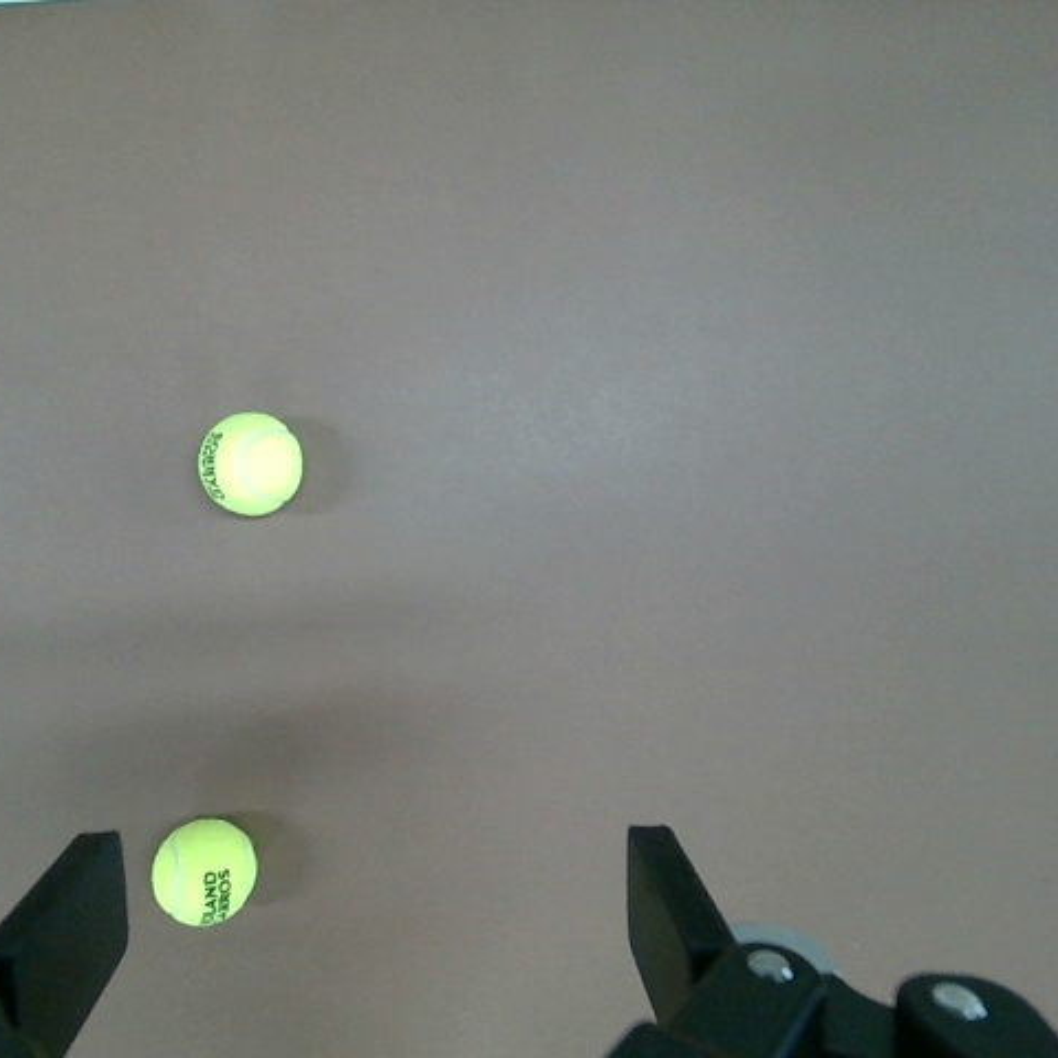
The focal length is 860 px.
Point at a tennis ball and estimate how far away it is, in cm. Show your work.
Pixel: (247, 461)
Endpoints: (250, 413), (250, 516)
Apparent size = 516 - 413 = 103 px
Real size: about 6.6 cm
Depth = focal length * real size / apparent size = 860 * 6.6 / 103 = 55.1 cm
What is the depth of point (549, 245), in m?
0.588
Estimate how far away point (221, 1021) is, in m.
0.610
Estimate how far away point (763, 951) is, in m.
0.105
